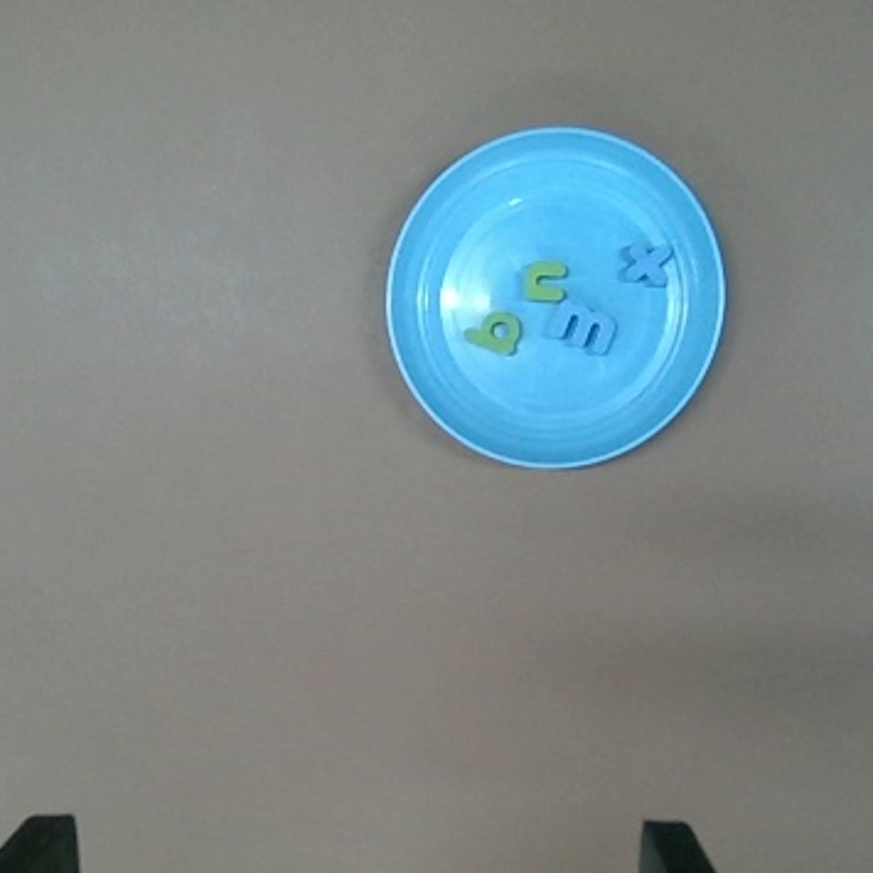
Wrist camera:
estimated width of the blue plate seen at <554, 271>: 20 cm.
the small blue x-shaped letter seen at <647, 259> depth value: 57 cm.
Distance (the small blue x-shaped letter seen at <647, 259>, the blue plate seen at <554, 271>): 6 cm.
